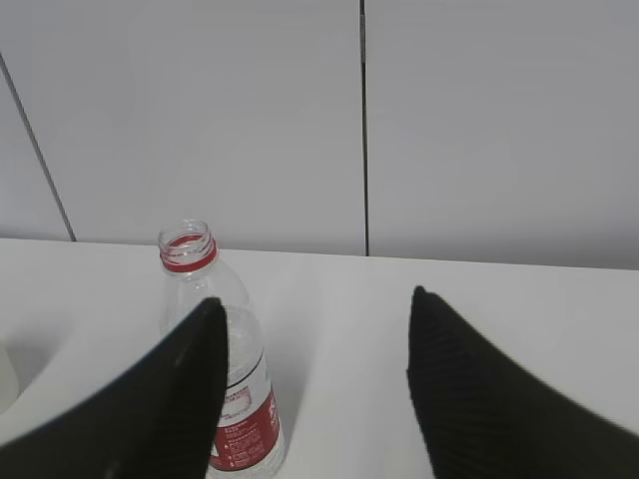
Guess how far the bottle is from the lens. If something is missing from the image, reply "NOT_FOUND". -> ~33.1 cm
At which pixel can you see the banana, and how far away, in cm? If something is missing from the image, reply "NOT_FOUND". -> NOT_FOUND
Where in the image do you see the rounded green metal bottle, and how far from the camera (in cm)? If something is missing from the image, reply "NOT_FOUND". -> NOT_FOUND
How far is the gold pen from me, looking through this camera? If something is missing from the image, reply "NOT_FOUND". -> NOT_FOUND
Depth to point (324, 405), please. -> ~43.6 cm
